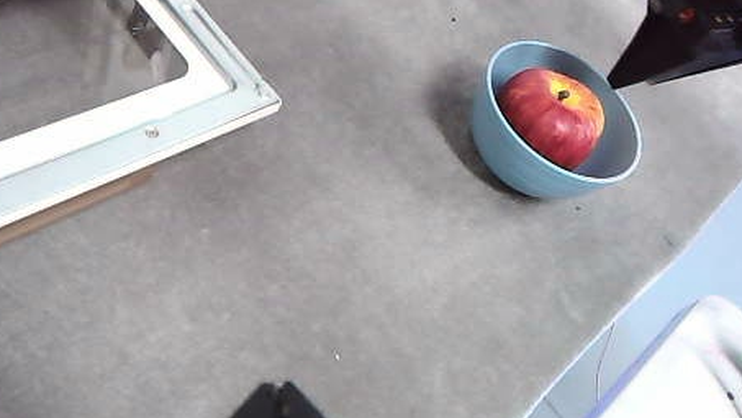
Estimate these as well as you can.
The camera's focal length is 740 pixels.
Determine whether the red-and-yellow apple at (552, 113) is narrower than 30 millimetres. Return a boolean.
False

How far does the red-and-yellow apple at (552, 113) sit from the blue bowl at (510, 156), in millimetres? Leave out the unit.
41

